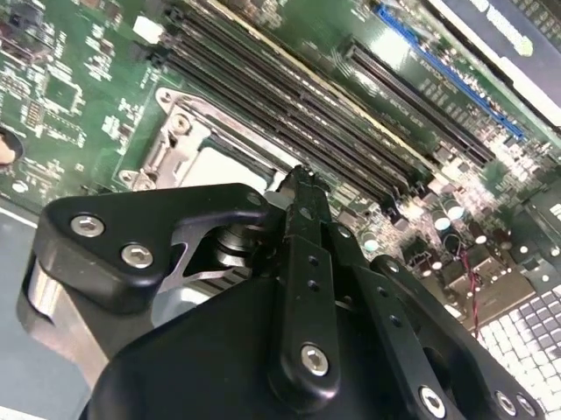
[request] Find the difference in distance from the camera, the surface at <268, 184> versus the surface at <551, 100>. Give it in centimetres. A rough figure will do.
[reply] 10
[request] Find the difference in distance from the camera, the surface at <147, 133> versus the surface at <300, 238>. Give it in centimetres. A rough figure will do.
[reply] 8
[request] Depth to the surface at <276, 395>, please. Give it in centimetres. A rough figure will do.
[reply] 6
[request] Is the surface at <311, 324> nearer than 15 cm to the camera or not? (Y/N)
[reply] Y
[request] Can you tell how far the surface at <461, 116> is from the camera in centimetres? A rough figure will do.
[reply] 17
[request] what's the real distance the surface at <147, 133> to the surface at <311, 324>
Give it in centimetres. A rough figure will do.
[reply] 15
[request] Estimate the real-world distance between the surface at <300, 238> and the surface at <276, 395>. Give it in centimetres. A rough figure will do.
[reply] 5
